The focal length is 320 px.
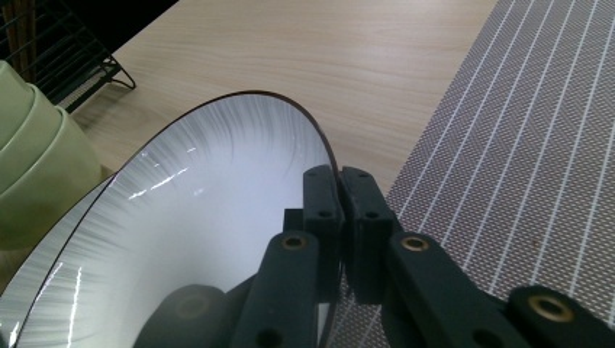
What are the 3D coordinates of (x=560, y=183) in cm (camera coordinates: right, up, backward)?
(12.7, -0.5, -15.6)

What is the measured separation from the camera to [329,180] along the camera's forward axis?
0.10 m

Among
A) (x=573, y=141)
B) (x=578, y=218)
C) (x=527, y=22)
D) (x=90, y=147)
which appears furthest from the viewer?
(x=90, y=147)

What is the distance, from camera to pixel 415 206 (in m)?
0.17

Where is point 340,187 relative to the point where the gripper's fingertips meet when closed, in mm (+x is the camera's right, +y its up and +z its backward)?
(2, 2, 11)

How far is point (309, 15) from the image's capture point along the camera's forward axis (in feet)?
1.16

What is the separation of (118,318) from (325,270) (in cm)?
16.2

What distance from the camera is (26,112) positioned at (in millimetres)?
210

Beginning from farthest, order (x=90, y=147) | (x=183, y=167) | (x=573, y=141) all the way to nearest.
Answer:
(x=90, y=147), (x=183, y=167), (x=573, y=141)

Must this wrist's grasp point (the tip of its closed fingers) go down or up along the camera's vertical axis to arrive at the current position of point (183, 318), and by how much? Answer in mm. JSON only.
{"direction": "down", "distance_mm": 18}

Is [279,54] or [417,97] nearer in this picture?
[417,97]

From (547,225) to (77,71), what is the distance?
499 millimetres

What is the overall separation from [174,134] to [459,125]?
0.18 meters

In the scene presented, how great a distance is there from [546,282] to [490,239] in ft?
0.09

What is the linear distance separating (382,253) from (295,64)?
256 millimetres

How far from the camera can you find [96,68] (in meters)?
0.42

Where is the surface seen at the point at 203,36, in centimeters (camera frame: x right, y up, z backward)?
(-13.5, 17.8, -41.0)

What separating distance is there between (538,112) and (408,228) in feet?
0.35

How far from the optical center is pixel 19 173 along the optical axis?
0.667 feet

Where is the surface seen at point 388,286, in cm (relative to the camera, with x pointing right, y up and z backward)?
(2.0, -2.8, -7.6)

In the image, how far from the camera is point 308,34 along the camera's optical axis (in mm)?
328

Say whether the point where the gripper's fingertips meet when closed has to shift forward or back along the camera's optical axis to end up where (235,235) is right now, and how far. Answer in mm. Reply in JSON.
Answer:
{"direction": "forward", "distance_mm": 75}

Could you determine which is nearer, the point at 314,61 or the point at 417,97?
the point at 417,97

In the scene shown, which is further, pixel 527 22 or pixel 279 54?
pixel 279 54

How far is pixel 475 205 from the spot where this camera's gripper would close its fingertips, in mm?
94

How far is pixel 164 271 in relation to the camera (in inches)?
7.54

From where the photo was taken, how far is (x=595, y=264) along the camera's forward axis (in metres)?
0.13
